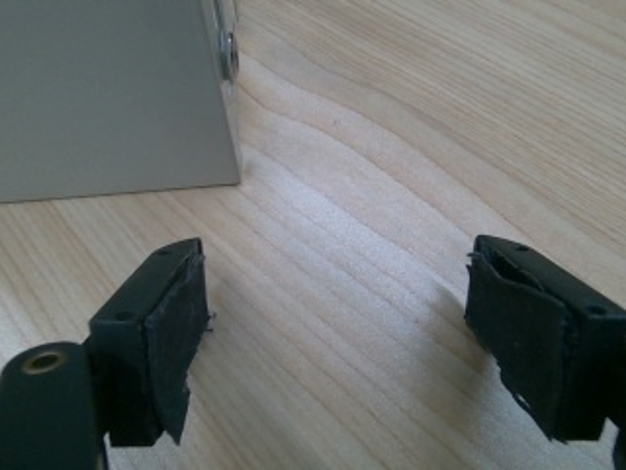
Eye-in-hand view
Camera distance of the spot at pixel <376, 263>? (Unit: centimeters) Roughly 11.3 cm.
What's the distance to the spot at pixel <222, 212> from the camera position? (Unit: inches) Roughly 4.7 in.
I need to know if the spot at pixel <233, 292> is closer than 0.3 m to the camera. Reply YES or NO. YES
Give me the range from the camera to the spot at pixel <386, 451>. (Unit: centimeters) Its depth is about 9.1 cm.
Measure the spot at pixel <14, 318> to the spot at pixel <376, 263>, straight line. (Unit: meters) Estimated: 0.092 m.
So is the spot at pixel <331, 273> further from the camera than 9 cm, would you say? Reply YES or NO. YES
